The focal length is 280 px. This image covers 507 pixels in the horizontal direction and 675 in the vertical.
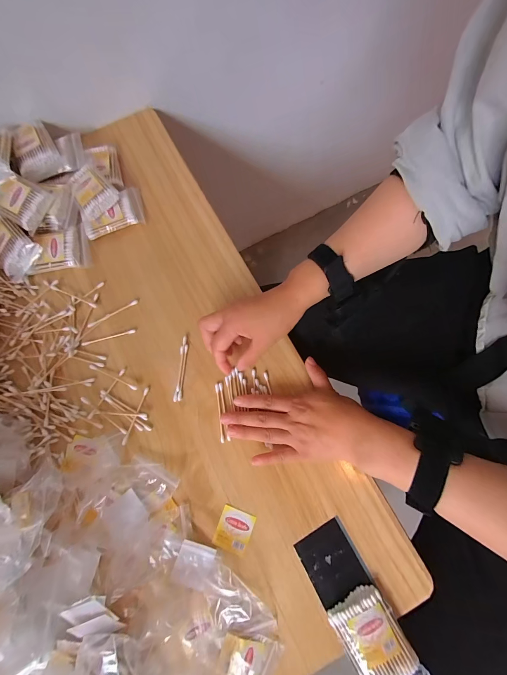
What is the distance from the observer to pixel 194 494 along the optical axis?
0.319 metres

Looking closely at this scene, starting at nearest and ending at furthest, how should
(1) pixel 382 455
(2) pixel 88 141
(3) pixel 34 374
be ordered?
(1) pixel 382 455 → (3) pixel 34 374 → (2) pixel 88 141

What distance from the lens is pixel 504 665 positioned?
354 millimetres

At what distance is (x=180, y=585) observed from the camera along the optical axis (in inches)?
11.50

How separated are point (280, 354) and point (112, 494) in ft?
0.852

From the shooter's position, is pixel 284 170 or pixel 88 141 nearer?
pixel 88 141

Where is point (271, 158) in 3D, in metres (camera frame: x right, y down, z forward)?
(0.047, -0.464, 0.731)

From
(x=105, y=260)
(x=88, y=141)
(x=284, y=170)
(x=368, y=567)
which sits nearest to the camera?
(x=368, y=567)

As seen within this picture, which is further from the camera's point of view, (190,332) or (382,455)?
(190,332)

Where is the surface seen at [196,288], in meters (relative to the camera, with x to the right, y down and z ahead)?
(-0.081, -0.069, 0.396)

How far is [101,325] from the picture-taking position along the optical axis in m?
0.376

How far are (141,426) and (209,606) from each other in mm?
203

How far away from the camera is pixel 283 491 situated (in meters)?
0.316

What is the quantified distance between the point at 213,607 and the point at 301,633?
0.098 metres

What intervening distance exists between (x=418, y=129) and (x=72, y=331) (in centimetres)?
43.8

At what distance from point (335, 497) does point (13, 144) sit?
2.118 feet

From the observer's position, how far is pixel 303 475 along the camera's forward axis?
322mm

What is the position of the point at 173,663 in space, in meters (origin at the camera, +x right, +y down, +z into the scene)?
(-0.082, 0.337, 0.272)

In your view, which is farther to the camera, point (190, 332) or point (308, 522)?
point (190, 332)

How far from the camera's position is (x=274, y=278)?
1024 mm

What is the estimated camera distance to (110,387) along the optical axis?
35.5 cm

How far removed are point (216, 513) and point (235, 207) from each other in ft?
2.590

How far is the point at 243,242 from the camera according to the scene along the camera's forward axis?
0.970 meters
